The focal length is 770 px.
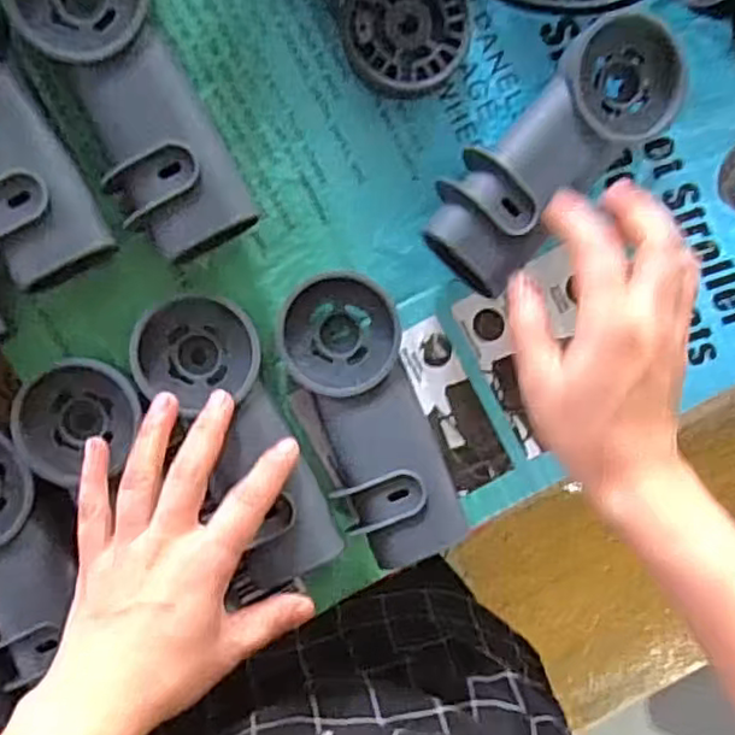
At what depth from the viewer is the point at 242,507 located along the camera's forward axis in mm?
373

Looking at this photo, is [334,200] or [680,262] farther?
[334,200]

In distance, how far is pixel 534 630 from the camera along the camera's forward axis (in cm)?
75.1

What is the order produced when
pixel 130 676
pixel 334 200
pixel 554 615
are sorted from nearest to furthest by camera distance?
pixel 130 676, pixel 334 200, pixel 554 615

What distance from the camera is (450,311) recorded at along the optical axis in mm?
450

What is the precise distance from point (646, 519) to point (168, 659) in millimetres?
223

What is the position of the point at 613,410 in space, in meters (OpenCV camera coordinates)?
(0.109, 0.020, 0.340)

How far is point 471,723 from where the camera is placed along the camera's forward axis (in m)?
0.43

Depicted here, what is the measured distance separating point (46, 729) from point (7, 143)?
27.3cm

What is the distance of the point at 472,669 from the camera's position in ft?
1.71

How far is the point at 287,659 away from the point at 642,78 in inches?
16.86

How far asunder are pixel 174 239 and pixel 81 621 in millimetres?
191

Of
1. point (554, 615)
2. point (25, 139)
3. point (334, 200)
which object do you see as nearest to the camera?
point (25, 139)

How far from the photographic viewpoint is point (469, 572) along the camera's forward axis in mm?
726

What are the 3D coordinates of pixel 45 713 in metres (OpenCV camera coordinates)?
(-0.138, 0.149, 0.318)

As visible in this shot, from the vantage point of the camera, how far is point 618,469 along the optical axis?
1.123ft

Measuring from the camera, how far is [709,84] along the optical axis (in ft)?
1.48

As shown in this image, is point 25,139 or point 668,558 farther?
point 25,139

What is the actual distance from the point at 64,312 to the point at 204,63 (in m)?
0.15

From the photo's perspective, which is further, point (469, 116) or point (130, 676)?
point (469, 116)

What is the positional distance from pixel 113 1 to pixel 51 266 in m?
0.13

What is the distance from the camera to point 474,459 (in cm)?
45.6

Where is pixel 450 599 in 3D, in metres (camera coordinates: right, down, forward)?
(0.067, 0.188, 0.606)
